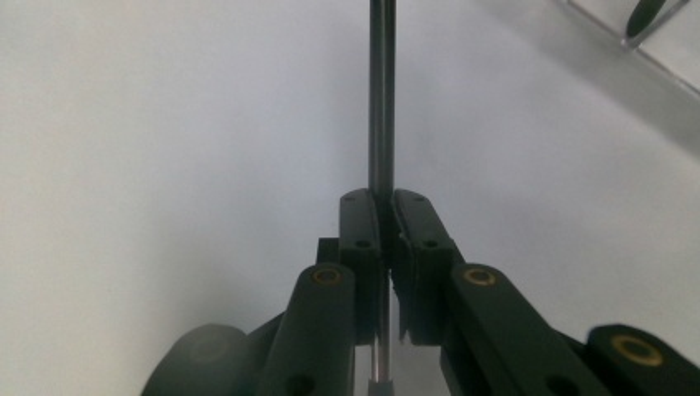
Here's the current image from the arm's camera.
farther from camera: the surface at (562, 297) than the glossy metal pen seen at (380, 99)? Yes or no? yes
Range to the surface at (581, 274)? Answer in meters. 0.127 meters from the camera.
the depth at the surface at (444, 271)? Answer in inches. Roughly 2.9 inches.
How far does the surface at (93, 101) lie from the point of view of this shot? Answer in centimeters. I'd estimate 16.7 centimeters.
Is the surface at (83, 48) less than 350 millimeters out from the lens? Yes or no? yes
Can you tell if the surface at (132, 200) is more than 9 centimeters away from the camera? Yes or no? yes
